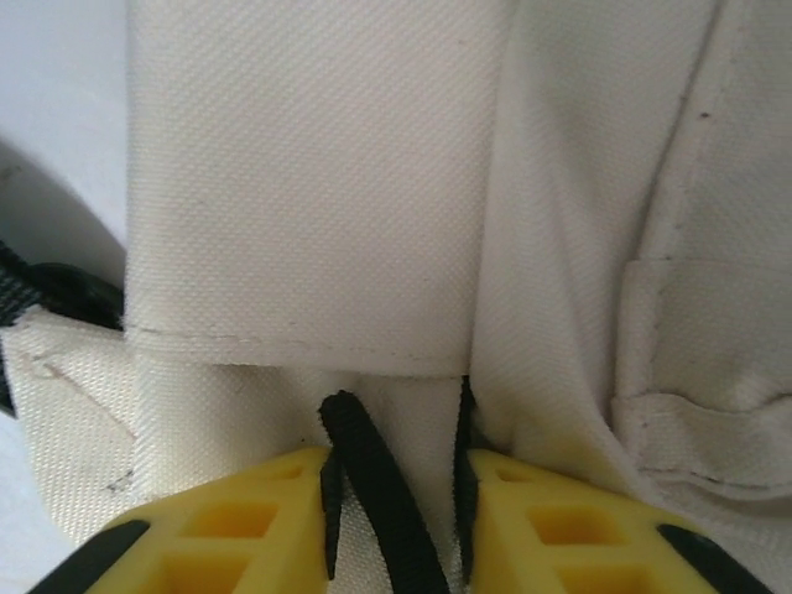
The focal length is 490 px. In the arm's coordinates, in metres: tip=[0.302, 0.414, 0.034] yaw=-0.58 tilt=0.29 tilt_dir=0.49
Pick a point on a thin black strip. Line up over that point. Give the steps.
Thin black strip: pixel (371, 496)
Spot straight below the gripper: (400, 470)
Gap right in the image ≈ -0.007 m
Gap up in the image ≈ 0.007 m (measured in the arm's xy plane; from this camera angle, the point appears below the landing spot)
Image right, in the arm's axes = (cos(yaw), sin(yaw)) = (cos(-0.58), sin(-0.58)) = (0.836, -0.548)
Image up, in the arm's axes = (-sin(yaw), cos(yaw)) = (0.548, 0.836)
Move = gap right × image right + gap up × image up = -0.007 × (0.836, -0.548) + 0.007 × (0.548, 0.836) = (-0.002, 0.010) m
Target = tip + move = (0.302, 0.414) + (-0.002, 0.010) = (0.300, 0.424) m
Length of the move = √((-0.002)² + 0.010²) = 0.010 m
Lined up before the move (within 0.02 m)? 0.010 < 0.02, so yes
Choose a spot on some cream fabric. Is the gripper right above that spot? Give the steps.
Cream fabric: pixel (311, 187)
Spot straight below the gripper: (400, 470)
Gap right in the image ≈ -0.015 m
Gap up in the image ≈ 0.054 m
Image right, in the arm's axes = (cos(yaw), sin(yaw)) = (cos(-0.58), sin(-0.58)) = (0.836, -0.548)
Image up, in the arm's axes = (-sin(yaw), cos(yaw)) = (0.548, 0.836)
Move = gap right × image right + gap up × image up = -0.015 × (0.836, -0.548) + 0.054 × (0.548, 0.836) = (0.017, 0.053) m
Target = tip + move = (0.302, 0.414) + (0.017, 0.053) = (0.319, 0.467) m
Length of the move = √(0.017² + 0.053²) = 0.056 m
Lined up (within 0.02 m)? 0.056 ≥ 0.02, so no
